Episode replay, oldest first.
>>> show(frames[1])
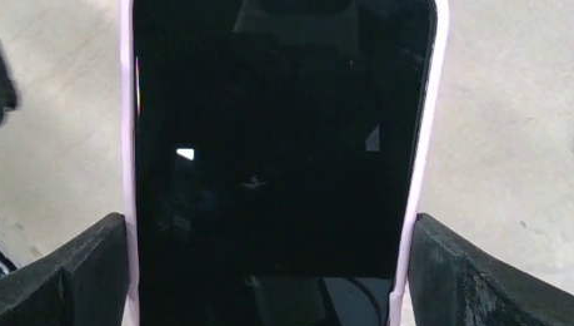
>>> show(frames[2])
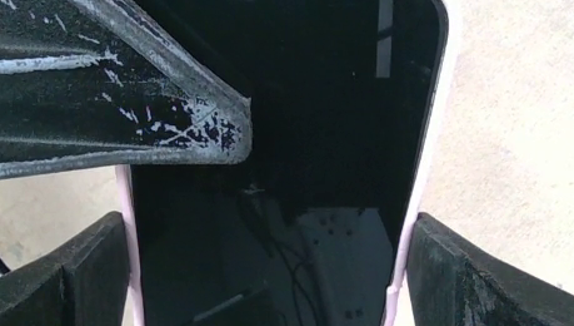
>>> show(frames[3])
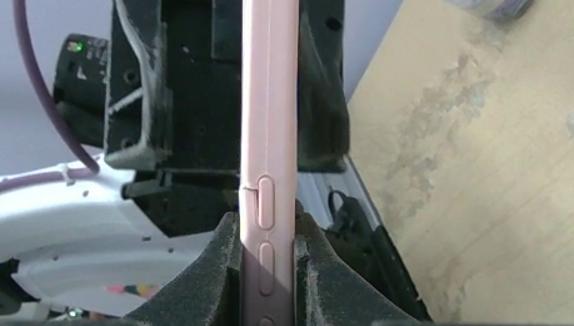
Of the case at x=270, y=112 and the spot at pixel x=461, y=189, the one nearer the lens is the case at x=270, y=112.
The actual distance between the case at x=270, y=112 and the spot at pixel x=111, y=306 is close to 37.4 inches.
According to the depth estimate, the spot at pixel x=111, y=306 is 38.2 inches from the camera.
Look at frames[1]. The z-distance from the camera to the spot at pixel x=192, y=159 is 5.2 inches.
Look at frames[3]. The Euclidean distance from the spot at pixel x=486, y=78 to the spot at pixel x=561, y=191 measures 5.5 inches.
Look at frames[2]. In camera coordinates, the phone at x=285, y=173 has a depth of 5.1 inches.
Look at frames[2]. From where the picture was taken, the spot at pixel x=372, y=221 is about 5.2 inches away.
